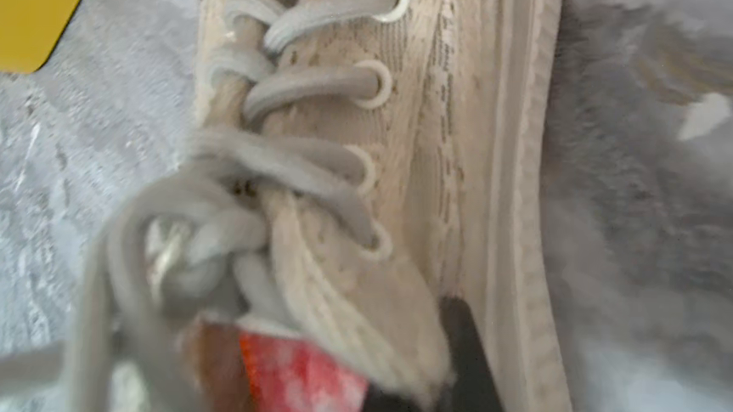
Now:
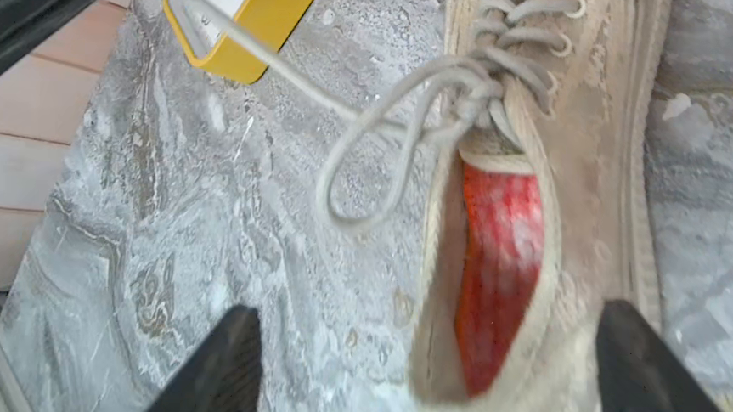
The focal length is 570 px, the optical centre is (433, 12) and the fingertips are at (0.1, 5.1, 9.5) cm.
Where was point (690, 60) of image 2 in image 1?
[729, 32]
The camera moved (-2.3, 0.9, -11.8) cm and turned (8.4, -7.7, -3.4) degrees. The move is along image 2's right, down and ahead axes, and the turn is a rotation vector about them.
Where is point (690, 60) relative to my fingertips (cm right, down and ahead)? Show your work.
Same point in image 1: (729, 32)
Lens distortion: small
Corrected for the turn = (729, 32) rotated by (-8.4, 7.7, 3.4) degrees = (837, 144)
Parallax in x = 837 − 690 = 147 px
Pixels from centre = 837 − 433 = 404 px
Depth = (focal length × move right − pixels from centre × move ahead) ÷ parallax = (570 × (-2.3) − 404 × (-11.8)) ÷ 147 = (-1311 − (-4767.2)) ÷ 147 = 3456.2 ÷ 147 = 23.5 cm
Right of the camera ≈ 10.7 cm
Down from the camera ≈ 1.8 cm
From the fingertips = (right, down, depth) − fingertips = (10.7, 1.8, 23.5) − (0.1, 5.1, 9.5) = (10.6, -3.3, 14.0) cm
Between the fingers? no
